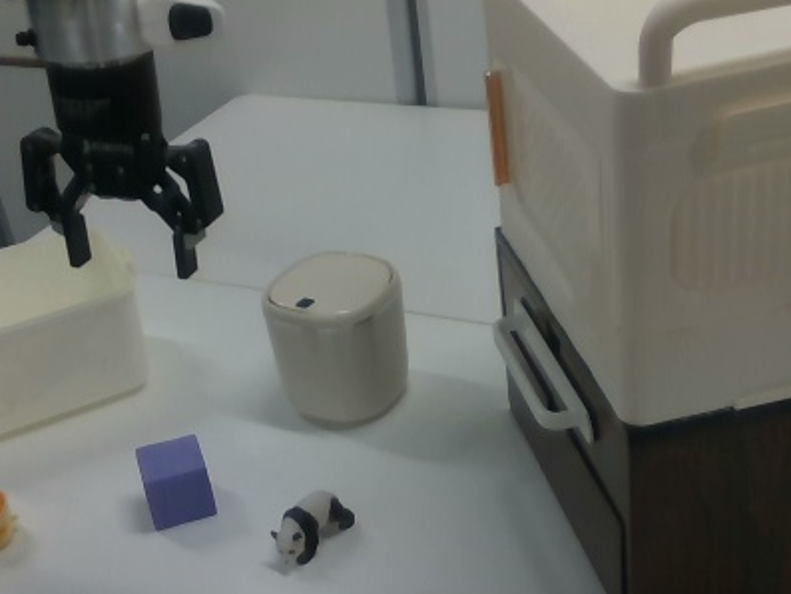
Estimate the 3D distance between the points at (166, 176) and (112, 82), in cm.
9.1
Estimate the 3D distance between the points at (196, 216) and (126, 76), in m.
0.109
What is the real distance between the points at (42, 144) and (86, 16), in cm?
13.2
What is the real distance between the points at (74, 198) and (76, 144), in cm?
4.1
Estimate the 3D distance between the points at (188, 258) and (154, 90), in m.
0.124
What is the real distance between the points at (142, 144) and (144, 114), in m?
0.023
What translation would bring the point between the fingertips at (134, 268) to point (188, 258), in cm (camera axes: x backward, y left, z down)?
2.8, -4.6, -0.5
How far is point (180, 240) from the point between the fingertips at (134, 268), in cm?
5.9
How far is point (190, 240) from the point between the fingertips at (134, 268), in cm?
6.4
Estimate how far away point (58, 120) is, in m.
0.852
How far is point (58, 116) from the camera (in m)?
0.850
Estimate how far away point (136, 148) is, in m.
0.866
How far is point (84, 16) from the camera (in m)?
0.795
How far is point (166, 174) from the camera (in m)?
0.897
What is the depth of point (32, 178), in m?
0.905
